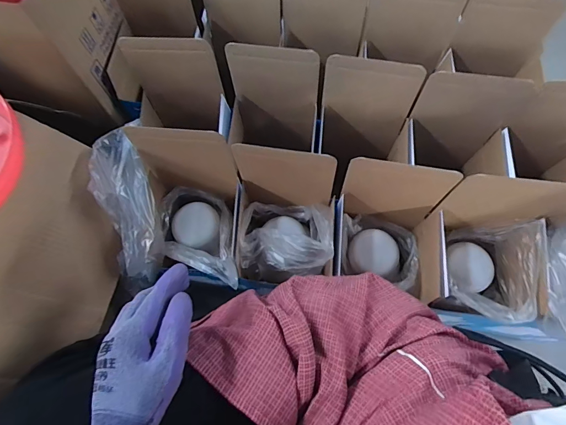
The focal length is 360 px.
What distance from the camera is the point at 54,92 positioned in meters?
0.664

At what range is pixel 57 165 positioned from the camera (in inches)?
22.38

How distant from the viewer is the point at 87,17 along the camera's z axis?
587 mm

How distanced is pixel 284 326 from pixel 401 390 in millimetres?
118

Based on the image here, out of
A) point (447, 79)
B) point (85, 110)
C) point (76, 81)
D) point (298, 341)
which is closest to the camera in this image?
point (298, 341)

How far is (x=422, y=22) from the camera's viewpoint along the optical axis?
1.937 ft

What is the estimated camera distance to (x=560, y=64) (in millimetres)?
990

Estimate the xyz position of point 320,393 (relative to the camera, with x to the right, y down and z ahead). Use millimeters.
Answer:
(35, 171, 343)

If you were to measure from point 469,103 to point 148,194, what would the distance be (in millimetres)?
482

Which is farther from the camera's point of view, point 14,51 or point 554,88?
point 14,51

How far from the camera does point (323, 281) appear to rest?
40.3cm

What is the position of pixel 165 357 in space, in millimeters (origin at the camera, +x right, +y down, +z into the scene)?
(-96, 118, 297)

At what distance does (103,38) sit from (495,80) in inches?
24.68

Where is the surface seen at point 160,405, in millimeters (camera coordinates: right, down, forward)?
(-97, 154, 289)

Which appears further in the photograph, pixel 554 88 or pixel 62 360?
pixel 554 88

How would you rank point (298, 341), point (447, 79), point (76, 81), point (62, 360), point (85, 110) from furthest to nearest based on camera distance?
point (85, 110) > point (76, 81) > point (447, 79) > point (62, 360) > point (298, 341)

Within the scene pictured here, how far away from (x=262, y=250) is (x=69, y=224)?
297mm

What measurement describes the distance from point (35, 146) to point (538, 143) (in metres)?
0.788

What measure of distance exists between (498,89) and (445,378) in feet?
1.252

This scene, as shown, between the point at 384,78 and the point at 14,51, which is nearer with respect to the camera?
the point at 384,78

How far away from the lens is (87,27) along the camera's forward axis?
59.2cm

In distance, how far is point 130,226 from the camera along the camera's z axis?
52.1cm

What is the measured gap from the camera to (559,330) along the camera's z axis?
47.2 cm
